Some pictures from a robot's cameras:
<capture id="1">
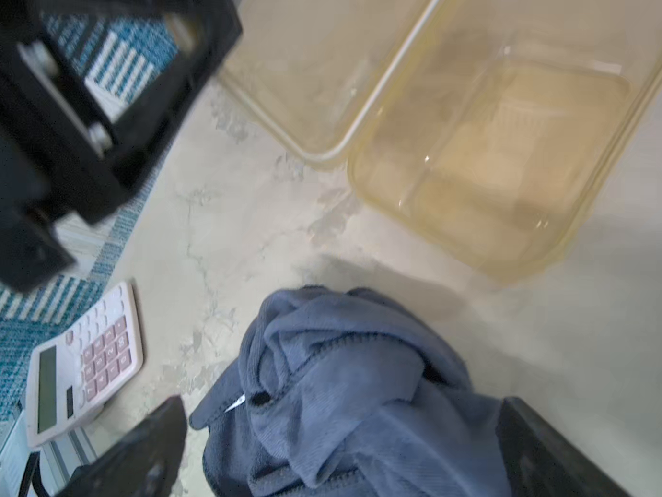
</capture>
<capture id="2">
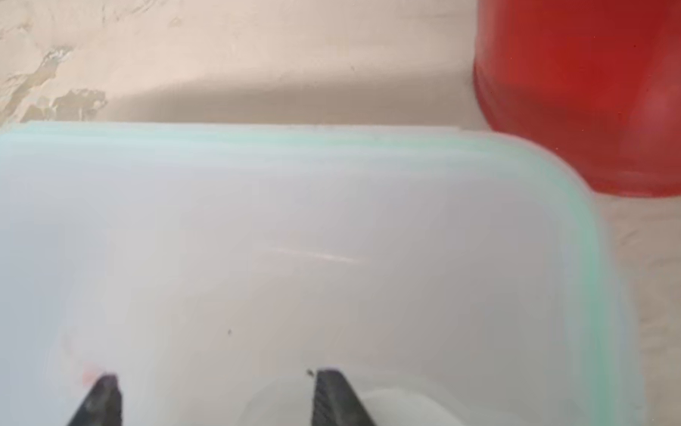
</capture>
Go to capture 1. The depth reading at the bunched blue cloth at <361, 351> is 16.4 centimeters.
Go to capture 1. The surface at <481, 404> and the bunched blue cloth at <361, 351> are 6.2 centimeters apart.
